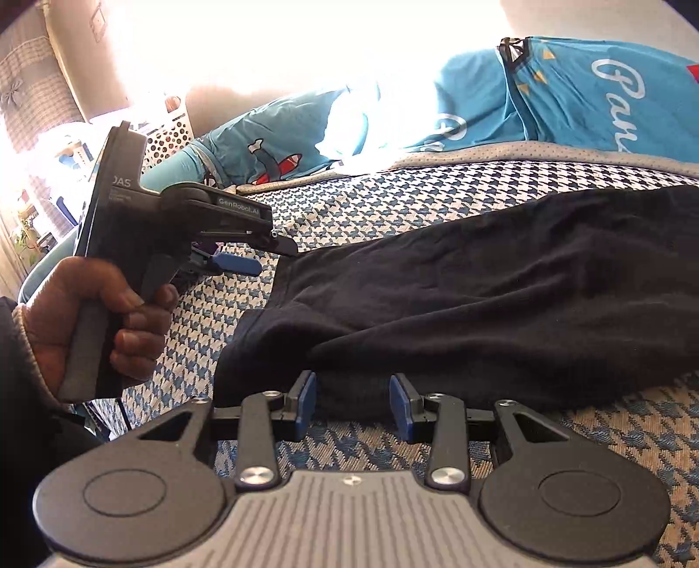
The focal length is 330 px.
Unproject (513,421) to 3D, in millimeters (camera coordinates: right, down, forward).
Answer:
(43, 31, 75)

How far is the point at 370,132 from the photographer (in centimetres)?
49.9

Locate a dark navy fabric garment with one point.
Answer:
(502, 288)

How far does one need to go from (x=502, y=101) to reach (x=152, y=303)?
487 mm

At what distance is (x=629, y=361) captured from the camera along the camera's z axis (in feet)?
0.45

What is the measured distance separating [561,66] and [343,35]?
15.89 inches

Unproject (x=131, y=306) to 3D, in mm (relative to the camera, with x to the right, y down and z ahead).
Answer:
(-132, 2, 164)

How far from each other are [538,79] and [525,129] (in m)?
0.08

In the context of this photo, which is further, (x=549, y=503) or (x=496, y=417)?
(x=496, y=417)

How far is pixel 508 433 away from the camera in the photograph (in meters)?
0.07

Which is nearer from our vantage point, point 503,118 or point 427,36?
point 503,118

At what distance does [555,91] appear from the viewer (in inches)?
12.32

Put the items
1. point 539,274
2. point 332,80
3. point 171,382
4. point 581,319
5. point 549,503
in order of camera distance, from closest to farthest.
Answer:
point 549,503, point 581,319, point 539,274, point 171,382, point 332,80

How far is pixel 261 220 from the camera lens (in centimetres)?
22.4

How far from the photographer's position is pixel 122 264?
0.558 feet

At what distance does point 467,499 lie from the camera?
4.9cm

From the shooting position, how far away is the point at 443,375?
17.5 cm

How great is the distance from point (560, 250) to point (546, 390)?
0.416ft
